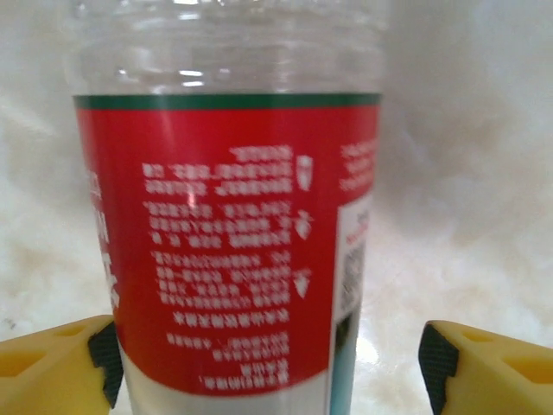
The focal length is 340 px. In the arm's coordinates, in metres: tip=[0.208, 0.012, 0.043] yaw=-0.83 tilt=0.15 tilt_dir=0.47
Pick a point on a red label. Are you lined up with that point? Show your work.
Red label: at (218, 201)
Where the gripper would land: (269, 273)
Gap right in the picture ≈ -0.009 m
Gap up in the picture ≈ 0.046 m
Picture right, in the arm's axes = (cos(yaw), sin(yaw)) = (cos(-0.83), sin(-0.83)) = (0.675, -0.738)
Picture up, in the arm's axes = (-sin(yaw), cos(yaw)) = (0.738, 0.675)
Move = gap right × picture right + gap up × picture up = -0.009 × (0.675, -0.738) + 0.046 × (0.738, 0.675) = (0.028, 0.038) m
Goal = tip + move = (0.208, 0.012) + (0.028, 0.038) = (0.236, 0.050) m
Distance to move = √(0.028² + 0.038²) = 0.047 m
Lined up (within 0.02 m)? 0.047 ≥ 0.02, so no
